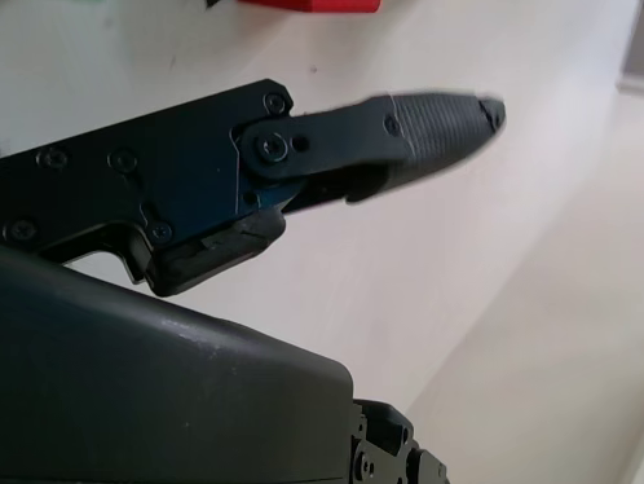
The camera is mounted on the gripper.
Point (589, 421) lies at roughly 0.650 m from the camera.
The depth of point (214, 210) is 0.086 m.
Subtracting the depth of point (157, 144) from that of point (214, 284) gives 0.213 m.
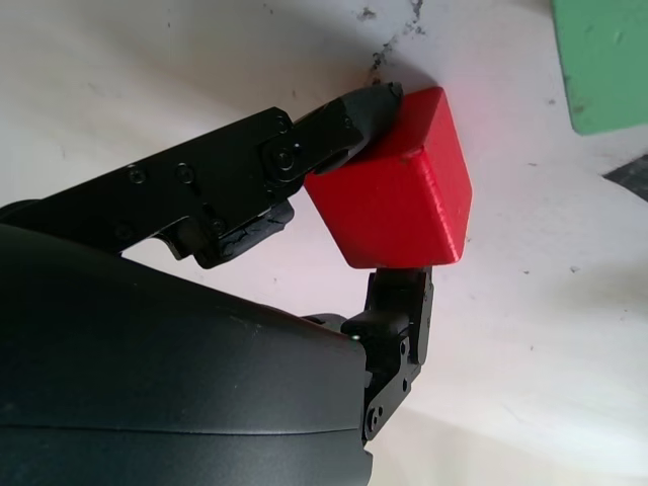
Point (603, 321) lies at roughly 0.262 m from the camera.
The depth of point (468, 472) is 0.719 m.
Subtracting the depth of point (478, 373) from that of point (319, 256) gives -0.127 m.
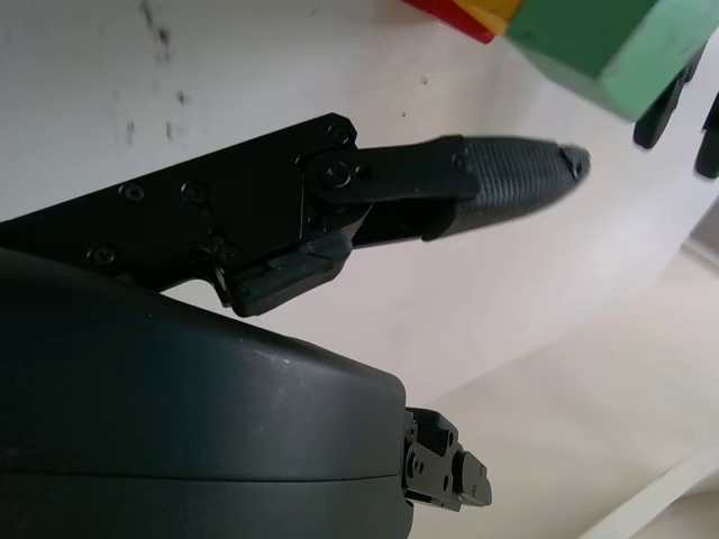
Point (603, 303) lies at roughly 0.788 m from the camera.
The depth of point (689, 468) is 0.622 m.
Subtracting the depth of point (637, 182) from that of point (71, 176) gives -0.292 m.
